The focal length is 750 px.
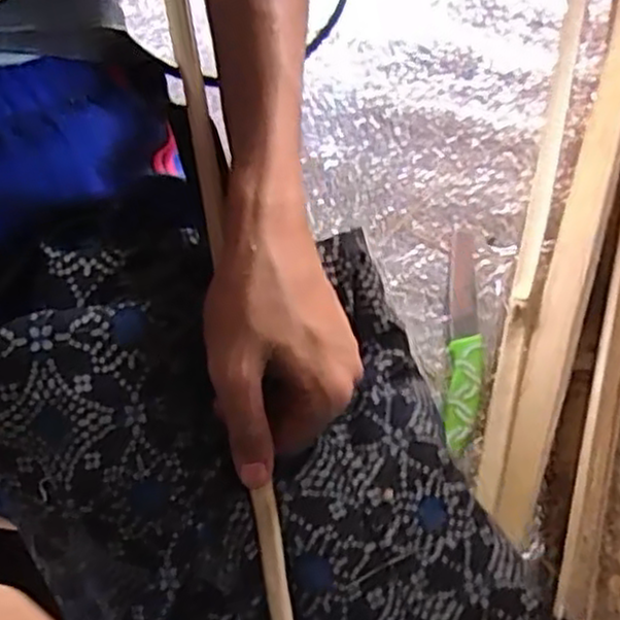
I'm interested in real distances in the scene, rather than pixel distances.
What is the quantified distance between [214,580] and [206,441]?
0.226 ft

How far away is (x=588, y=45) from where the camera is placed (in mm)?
645

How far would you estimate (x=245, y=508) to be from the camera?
0.356 metres

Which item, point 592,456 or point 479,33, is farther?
point 479,33

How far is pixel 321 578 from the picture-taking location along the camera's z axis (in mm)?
358

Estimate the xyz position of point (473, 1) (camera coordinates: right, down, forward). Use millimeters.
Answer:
(126, -238, 641)

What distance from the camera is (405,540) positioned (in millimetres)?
369

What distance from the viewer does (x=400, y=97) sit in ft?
1.970

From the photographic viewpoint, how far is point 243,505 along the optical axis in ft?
1.170

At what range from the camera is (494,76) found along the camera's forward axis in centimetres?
62.8

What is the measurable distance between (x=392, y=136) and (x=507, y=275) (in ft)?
0.441

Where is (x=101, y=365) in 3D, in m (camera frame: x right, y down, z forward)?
(-0.100, 0.027, 0.350)

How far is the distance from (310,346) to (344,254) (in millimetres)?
84

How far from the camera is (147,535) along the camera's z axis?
1.143 feet

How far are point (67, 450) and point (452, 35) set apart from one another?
17.92 inches

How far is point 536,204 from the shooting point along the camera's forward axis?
0.590 metres

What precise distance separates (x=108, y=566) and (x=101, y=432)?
0.069 metres

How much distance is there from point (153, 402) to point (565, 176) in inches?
15.34

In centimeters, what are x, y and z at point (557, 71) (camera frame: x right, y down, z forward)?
(19.1, -18.2, 63.7)
